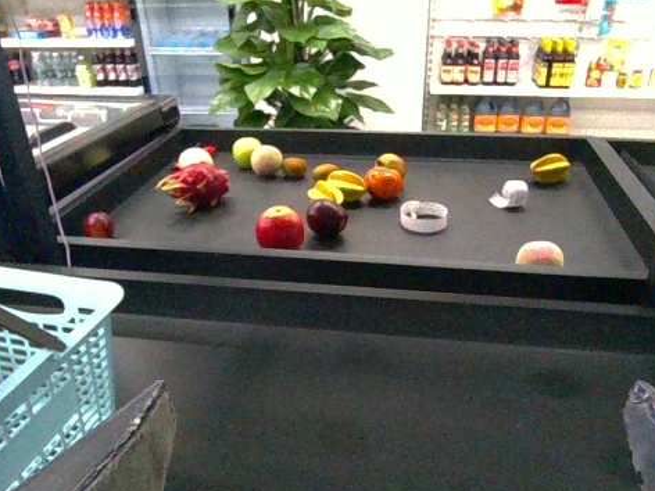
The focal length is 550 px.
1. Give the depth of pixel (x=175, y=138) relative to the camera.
Approximately 1.619 m.
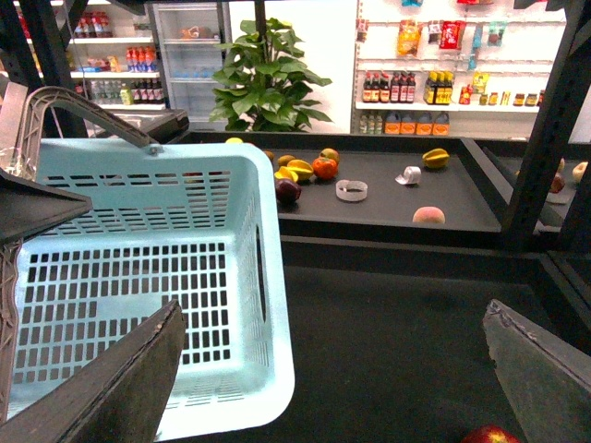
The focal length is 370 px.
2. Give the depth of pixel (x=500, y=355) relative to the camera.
Approximately 0.092 m.
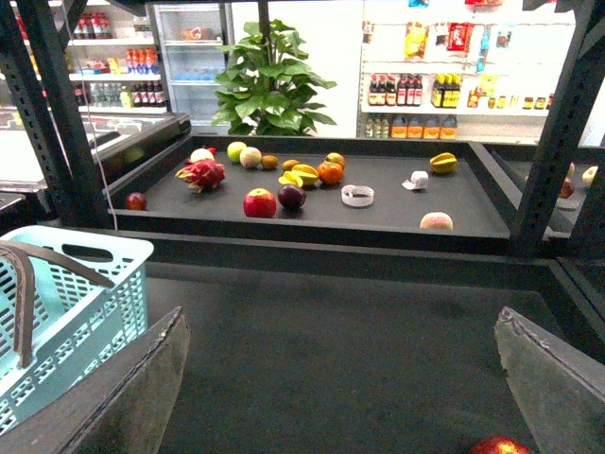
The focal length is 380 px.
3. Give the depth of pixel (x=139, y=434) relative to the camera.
Approximately 0.076 m.
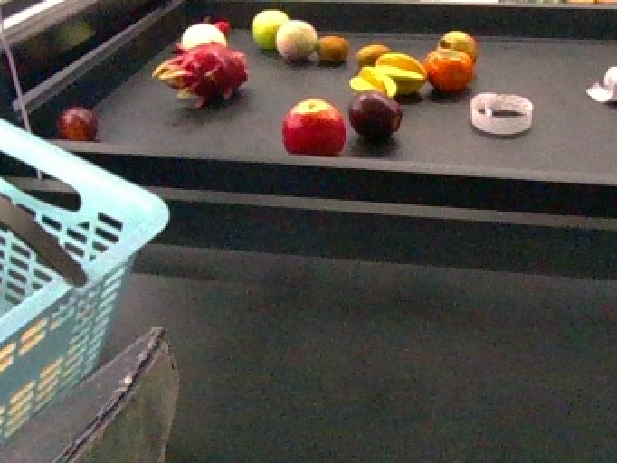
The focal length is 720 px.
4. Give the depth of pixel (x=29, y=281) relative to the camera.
Approximately 0.638 m.
